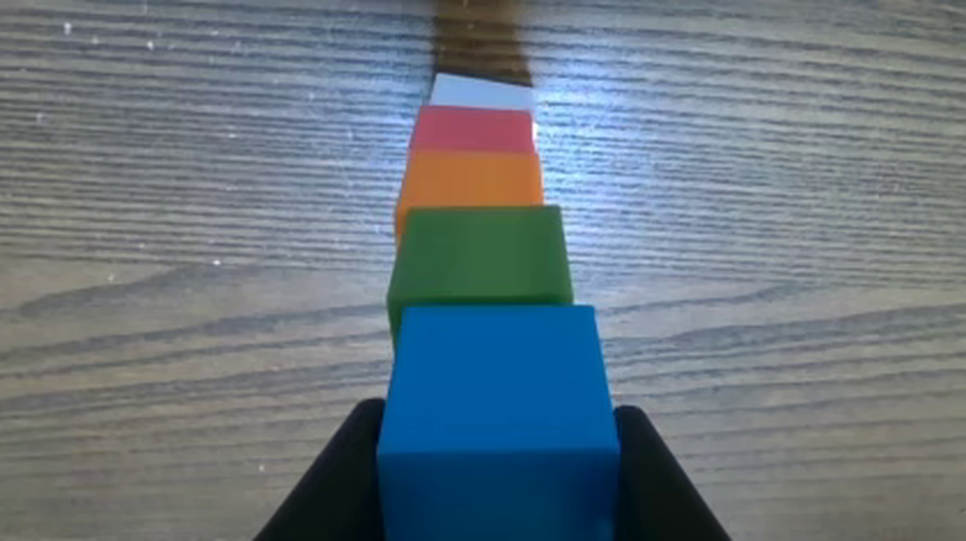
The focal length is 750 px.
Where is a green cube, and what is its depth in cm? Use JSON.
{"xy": [483, 255], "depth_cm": 11.1}
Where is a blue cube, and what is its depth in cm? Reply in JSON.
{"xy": [499, 438], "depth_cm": 8.1}
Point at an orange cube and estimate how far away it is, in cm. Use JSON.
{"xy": [453, 179], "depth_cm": 13.8}
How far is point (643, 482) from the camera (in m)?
0.074
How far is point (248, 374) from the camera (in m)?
0.237
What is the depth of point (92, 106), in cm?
19.6
